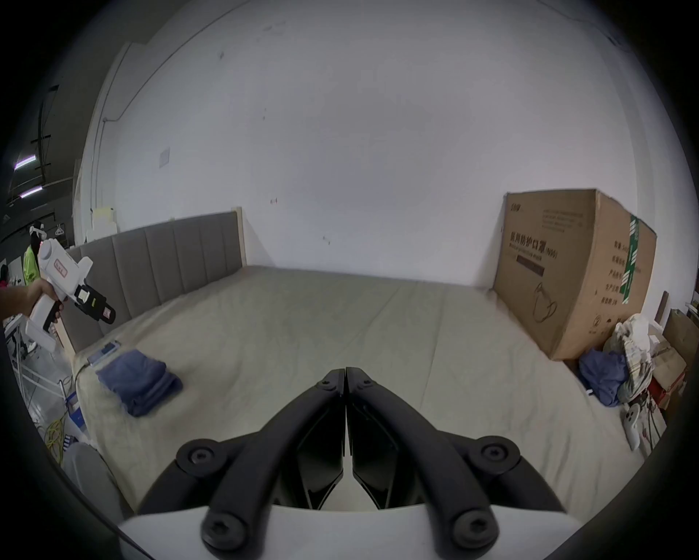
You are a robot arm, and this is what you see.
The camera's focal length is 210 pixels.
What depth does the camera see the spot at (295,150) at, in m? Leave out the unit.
0.978
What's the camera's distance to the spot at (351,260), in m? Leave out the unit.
1.112
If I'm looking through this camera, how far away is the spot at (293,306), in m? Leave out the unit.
0.734
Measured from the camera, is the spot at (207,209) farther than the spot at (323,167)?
yes
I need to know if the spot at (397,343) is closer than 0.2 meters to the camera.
no
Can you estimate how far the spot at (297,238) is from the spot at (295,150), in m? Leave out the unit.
0.512
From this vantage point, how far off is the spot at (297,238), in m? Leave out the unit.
1.151
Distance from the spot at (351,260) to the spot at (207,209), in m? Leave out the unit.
1.157
